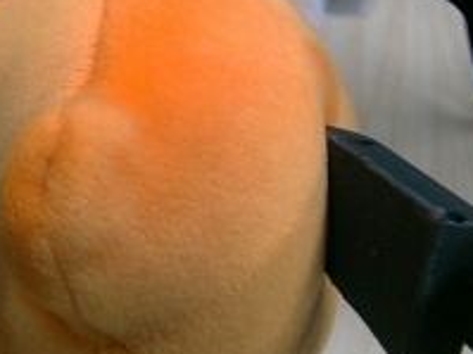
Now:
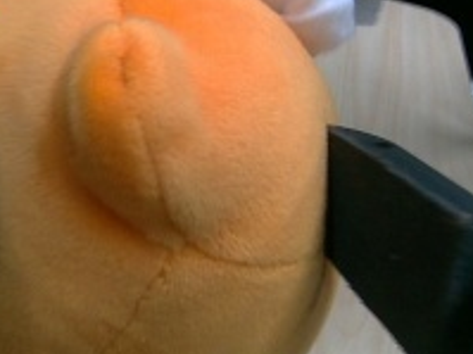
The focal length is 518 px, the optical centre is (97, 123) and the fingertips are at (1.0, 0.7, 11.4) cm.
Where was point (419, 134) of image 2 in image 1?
[421, 117]
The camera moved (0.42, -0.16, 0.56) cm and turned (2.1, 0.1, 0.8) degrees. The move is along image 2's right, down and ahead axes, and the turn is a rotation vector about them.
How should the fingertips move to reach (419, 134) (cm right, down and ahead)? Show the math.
Same point in image 1: (421, 117)
Lens distortion: small
With the camera's turn undone = (421, 117) rotated by (-2.1, -0.1, -0.8) degrees = (420, 131)
Parallax in y = 131 - 134 = -3 px, too small to triangulate
Depth ≈ 28.8 cm
Right of the camera ≈ 18.1 cm
Down from the camera ≈ 0.6 cm
Offset = (right, down, depth) - fingertips = (18.1, 0.6, 28.8) - (1.0, 0.7, 11.4) = (17.1, -0.1, 17.4) cm
Would closing now pinch that exact spot? no
